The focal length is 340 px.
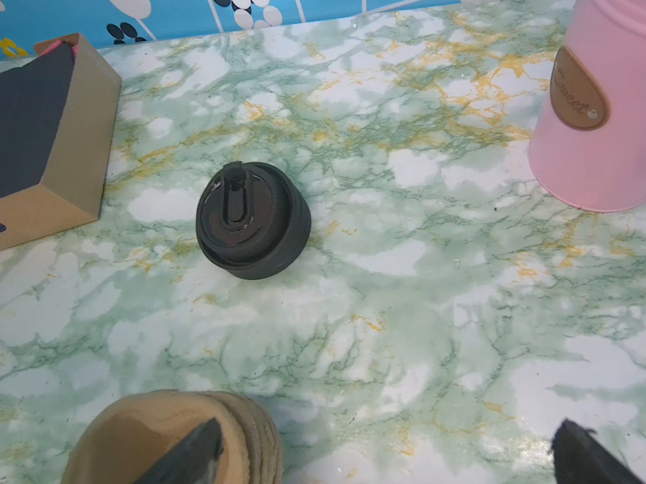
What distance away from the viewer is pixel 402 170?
312 mm

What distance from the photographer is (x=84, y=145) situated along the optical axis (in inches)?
15.21

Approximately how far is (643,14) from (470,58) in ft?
0.740

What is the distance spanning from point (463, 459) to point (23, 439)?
31.9 centimetres

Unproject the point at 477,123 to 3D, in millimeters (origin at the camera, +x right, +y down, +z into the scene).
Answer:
(149, -107, 314)

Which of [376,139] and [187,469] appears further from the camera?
[376,139]

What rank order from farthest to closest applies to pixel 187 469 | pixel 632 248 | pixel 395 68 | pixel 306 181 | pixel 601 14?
pixel 395 68, pixel 306 181, pixel 632 248, pixel 601 14, pixel 187 469

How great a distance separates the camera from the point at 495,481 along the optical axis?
195mm

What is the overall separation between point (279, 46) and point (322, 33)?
55 millimetres

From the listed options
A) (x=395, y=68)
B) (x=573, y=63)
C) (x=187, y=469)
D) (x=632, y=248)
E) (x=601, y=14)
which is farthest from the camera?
(x=395, y=68)

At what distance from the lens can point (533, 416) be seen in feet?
0.664

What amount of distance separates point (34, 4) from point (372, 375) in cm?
64.0

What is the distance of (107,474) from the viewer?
200mm

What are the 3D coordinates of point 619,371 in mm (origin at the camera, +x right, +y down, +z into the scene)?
(196, 80, 199)

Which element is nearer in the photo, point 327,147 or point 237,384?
point 237,384

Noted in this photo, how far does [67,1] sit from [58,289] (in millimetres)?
393

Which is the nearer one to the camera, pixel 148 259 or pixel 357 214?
pixel 357 214

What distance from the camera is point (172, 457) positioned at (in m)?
0.093

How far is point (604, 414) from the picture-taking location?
0.630 feet

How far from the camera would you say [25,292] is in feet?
1.170

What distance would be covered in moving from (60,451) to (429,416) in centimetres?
26.7

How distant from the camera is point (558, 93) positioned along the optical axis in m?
0.214

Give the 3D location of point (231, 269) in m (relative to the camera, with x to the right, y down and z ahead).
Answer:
(-0.070, 0.020, 0.287)
